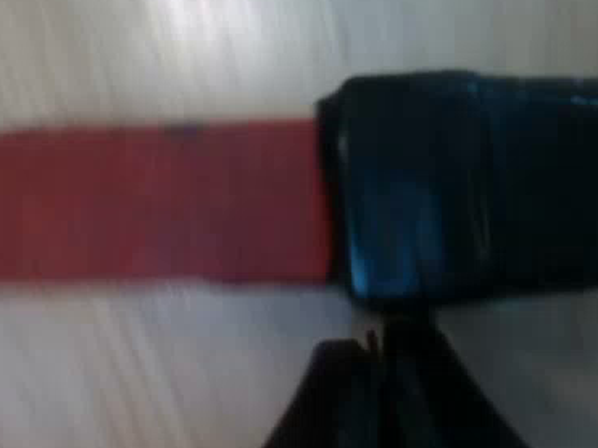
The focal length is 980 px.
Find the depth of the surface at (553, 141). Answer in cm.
9.7 cm
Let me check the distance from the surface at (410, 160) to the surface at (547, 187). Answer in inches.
0.6 in
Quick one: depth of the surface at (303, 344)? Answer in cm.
13.0 cm
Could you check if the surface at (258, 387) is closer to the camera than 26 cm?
yes
